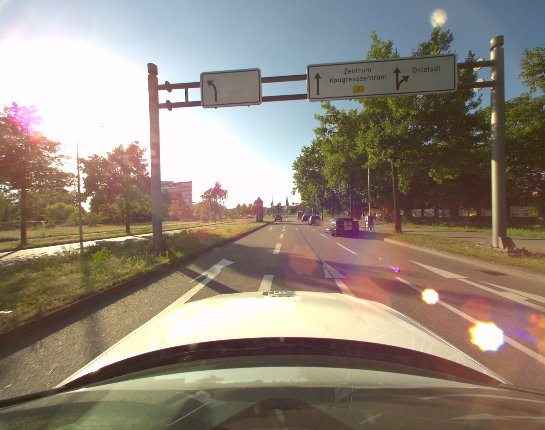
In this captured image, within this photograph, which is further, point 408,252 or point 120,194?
point 120,194

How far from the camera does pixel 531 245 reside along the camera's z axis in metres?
7.88

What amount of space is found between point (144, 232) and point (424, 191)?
32.5 meters

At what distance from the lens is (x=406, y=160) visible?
12.9 meters

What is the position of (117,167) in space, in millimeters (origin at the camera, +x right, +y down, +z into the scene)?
(-17164, -4979, 22016)

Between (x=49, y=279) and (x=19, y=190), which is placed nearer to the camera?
(x=49, y=279)

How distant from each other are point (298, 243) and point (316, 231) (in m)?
8.52

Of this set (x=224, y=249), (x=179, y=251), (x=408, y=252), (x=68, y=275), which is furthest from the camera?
(x=224, y=249)

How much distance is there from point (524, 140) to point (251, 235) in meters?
16.8

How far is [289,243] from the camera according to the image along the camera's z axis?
1114 cm

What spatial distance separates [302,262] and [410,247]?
5.95m

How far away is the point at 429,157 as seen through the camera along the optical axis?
1164cm

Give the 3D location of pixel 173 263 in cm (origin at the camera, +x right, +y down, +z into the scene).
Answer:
(-311, 149, 619)

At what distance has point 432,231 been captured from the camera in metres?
14.3

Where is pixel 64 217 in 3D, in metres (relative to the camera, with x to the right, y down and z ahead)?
(-75.00, 1.19, 72.05)

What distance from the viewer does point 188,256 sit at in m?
7.19

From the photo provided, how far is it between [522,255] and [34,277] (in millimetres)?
13444

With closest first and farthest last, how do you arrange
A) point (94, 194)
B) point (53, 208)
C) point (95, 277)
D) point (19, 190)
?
point (95, 277) → point (19, 190) → point (94, 194) → point (53, 208)

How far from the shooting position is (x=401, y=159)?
12.7 metres

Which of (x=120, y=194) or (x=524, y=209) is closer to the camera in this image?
(x=524, y=209)

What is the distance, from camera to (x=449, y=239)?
10304 millimetres

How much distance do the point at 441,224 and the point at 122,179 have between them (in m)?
33.0

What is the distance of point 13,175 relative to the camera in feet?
45.4
